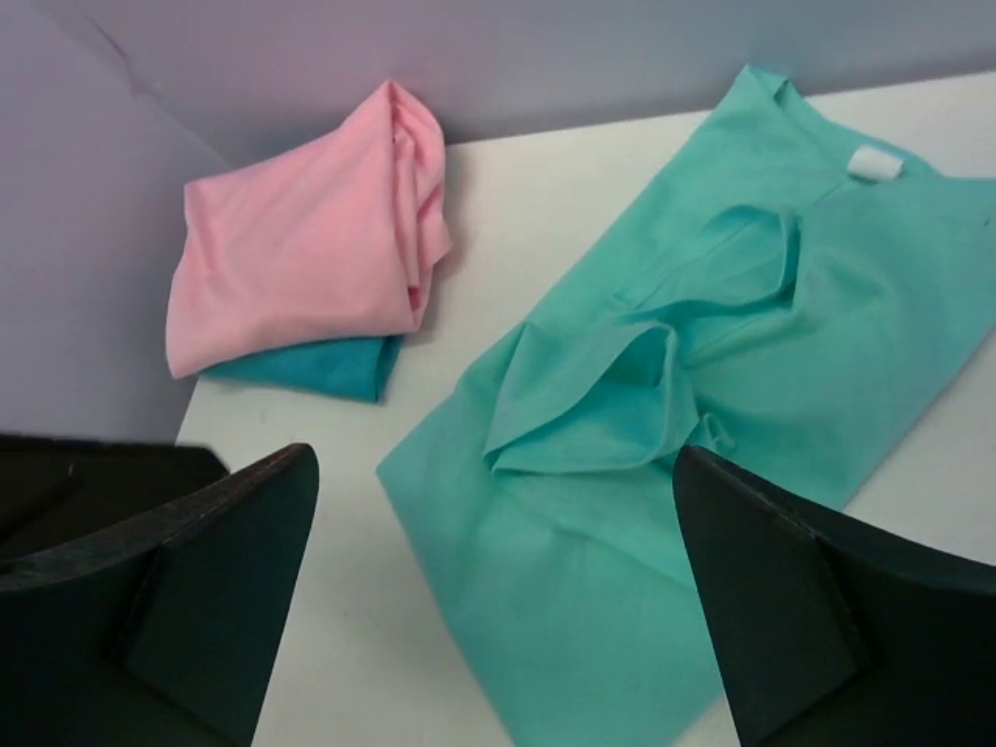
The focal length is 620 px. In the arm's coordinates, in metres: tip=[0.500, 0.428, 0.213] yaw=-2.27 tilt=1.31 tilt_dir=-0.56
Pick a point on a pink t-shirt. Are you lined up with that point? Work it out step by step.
Pink t-shirt: pixel (304, 251)
Where the gripper would land if lowered straight down: (670, 542)
Gap right in the picture ≈ -0.221 m
Gap up in the picture ≈ 0.210 m
Picture right, in the arm's axes = (cos(yaw), sin(yaw)) = (cos(-2.27), sin(-2.27)) = (-0.644, -0.765)
Picture up, in the arm's axes = (-sin(yaw), cos(yaw)) = (0.765, -0.644)
Move = gap right × picture right + gap up × picture up = -0.221 × (-0.644, -0.765) + 0.210 × (0.765, -0.644) = (0.303, 0.034) m
Goal = tip + move = (0.500, 0.428) + (0.303, 0.034) = (0.803, 0.462) m
Length of the move = √(0.303² + 0.034²) = 0.305 m
Lined up (within 0.02 m)? 0.305 ≥ 0.02, so no
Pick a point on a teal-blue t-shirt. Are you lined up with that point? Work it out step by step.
Teal-blue t-shirt: pixel (319, 371)
Where the gripper would land if lowered straight down: (670, 542)
Gap right in the picture ≈ -0.231 m
Gap up in the picture ≈ 0.134 m
Picture right, in the arm's axes = (cos(yaw), sin(yaw)) = (cos(-2.27), sin(-2.27)) = (-0.644, -0.765)
Picture up, in the arm's axes = (-sin(yaw), cos(yaw)) = (0.765, -0.644)
Move = gap right × picture right + gap up × picture up = -0.231 × (-0.644, -0.765) + 0.134 × (0.765, -0.644) = (0.251, 0.090) m
Goal = tip + move = (0.500, 0.428) + (0.251, 0.090) = (0.751, 0.518) m
Length of the move = √(0.251² + 0.090²) = 0.267 m
Lined up (within 0.02 m)? 0.267 ≥ 0.02, so no
